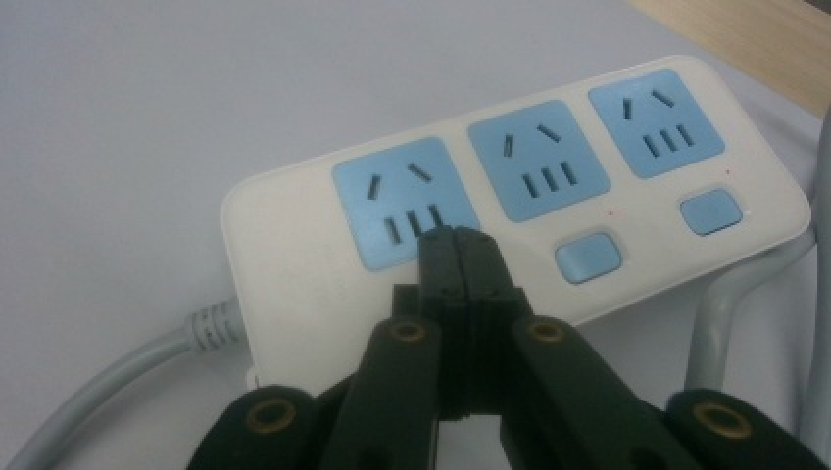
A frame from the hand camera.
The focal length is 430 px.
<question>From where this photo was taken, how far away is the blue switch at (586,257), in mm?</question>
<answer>I'd estimate 117 millimeters.</answer>
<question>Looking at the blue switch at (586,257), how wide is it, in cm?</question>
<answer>I'd put it at 1.1 centimeters.</answer>
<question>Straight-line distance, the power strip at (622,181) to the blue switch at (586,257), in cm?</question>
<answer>The distance is about 2.8 centimeters.</answer>
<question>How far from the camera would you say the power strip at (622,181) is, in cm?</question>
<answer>12.6 centimeters or so.</answer>
